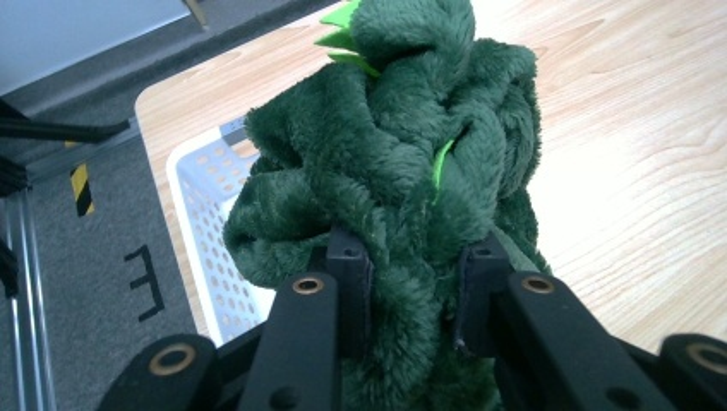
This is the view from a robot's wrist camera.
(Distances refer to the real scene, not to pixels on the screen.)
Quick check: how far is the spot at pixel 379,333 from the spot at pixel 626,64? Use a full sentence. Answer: From the spot at pixel 379,333 to the spot at pixel 626,64 it is 16.2 inches.
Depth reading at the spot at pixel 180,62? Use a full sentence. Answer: Relative to the camera, the spot at pixel 180,62 sits at a depth of 50.2 inches.
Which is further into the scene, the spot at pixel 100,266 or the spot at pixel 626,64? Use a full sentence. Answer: As for the spot at pixel 100,266 and the spot at pixel 626,64, the farther away is the spot at pixel 100,266.
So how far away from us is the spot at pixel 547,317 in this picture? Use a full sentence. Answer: Measured from the camera, the spot at pixel 547,317 is 2.4 inches away.
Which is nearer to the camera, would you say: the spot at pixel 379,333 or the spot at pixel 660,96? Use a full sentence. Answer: Of the spot at pixel 379,333 and the spot at pixel 660,96, the lower depth value goes to the spot at pixel 379,333.
